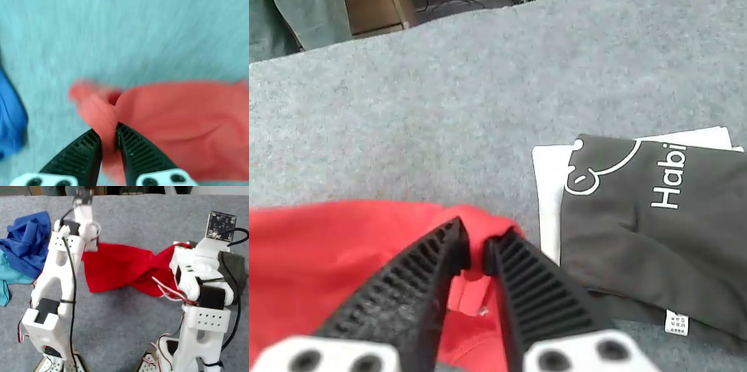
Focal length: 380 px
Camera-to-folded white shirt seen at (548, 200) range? It's roughly 322 mm from the lens.
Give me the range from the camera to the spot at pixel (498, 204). That's 333 mm.
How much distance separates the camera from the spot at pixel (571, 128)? Around 361 mm.
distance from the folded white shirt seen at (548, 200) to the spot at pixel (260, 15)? Around 908 mm, point to point.
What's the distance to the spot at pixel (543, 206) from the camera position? It's about 322 mm away.
